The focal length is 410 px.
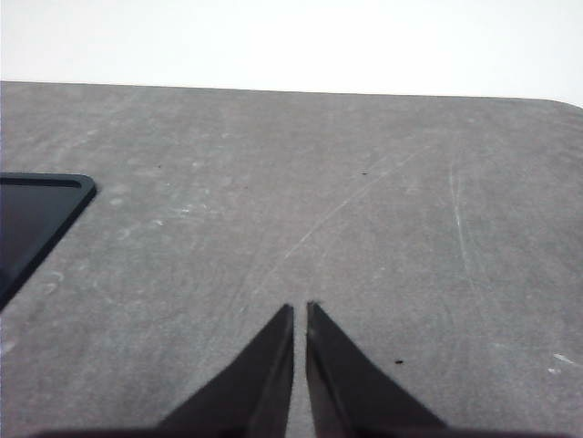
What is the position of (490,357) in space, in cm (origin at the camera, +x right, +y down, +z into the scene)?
(11.9, 8.7, 25.8)

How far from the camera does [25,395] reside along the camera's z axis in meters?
0.226

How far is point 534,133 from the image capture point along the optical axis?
0.575 metres

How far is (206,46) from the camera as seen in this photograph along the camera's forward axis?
0.657 m

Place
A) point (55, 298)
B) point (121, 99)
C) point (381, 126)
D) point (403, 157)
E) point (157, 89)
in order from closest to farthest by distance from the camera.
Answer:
point (55, 298) → point (403, 157) → point (381, 126) → point (121, 99) → point (157, 89)

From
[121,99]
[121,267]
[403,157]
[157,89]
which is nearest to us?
[121,267]

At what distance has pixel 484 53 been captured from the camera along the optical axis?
656mm

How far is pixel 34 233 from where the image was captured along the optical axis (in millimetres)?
340

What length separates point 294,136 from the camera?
54.0cm

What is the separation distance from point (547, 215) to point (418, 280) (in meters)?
0.175

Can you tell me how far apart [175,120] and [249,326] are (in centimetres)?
38.7

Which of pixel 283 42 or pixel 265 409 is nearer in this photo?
pixel 265 409

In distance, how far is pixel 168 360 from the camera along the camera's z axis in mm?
248

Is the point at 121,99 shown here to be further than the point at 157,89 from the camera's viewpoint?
No

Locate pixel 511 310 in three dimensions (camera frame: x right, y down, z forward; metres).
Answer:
(0.149, 0.065, 0.291)

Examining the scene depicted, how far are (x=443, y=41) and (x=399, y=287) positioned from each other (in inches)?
19.51

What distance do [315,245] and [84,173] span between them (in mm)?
266

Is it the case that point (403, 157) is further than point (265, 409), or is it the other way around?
point (403, 157)

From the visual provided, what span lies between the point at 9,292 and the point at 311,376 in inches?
10.65

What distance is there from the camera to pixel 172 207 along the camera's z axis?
1.271ft

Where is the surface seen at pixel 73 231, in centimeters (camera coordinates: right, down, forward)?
(-19.2, 1.1, 35.1)

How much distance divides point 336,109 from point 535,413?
49.5cm

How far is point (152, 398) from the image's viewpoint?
227mm
